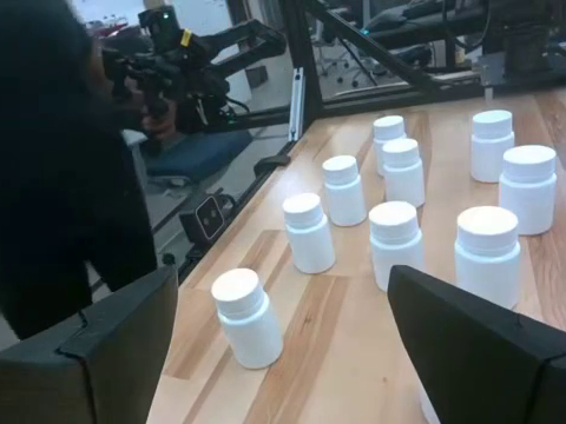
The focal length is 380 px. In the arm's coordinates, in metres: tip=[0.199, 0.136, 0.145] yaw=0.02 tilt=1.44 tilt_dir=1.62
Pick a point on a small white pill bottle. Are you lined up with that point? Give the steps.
Small white pill bottle: pixel (347, 210)
Where the gripper would land if lowered straight down: below the picture
Error right in the picture ≈ 0.062 m
Error up in the picture ≈ 0.279 m
Picture right, in the arm's axes = (cos(yaw), sin(yaw)) = (cos(0.02), sin(0.02)) = (1.000, 0.020)
Picture up, in the arm's axes = (-sin(yaw), cos(yaw)) = (-0.020, 1.000)
Move = error right × picture right + error up × picture up = 0.062 × (1.000, 0.020) + 0.279 × (-0.020, 1.000) = (0.056, 0.280) m
Target = tip + move = (0.199, 0.136) + (0.056, 0.280) = (0.255, 0.416) m
Distance to move = √(0.056² + 0.280²) = 0.286 m
Lined up (within 0.02 m)? 0.286 ≥ 0.02, so no
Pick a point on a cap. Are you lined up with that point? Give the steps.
Cap: pixel (491, 123)
Where the gripper would land if lowered straight down: below the picture
Error right in the picture ≈ 0.221 m
Error up in the picture ≈ 0.299 m
Picture right, in the arm's axes = (cos(yaw), sin(yaw)) = (cos(0.02), sin(0.02)) = (1.000, 0.020)
Picture up, in the arm's axes = (-sin(yaw), cos(yaw)) = (-0.020, 1.000)
Move = error right × picture right + error up × picture up = 0.221 × (1.000, 0.020) + 0.299 × (-0.020, 1.000) = (0.215, 0.303) m
Target = tip + move = (0.199, 0.136) + (0.215, 0.303) = (0.414, 0.439) m
Distance to move = √(0.215² + 0.303²) = 0.372 m
Lined up (within 0.02 m)? 0.372 ≥ 0.02, so no
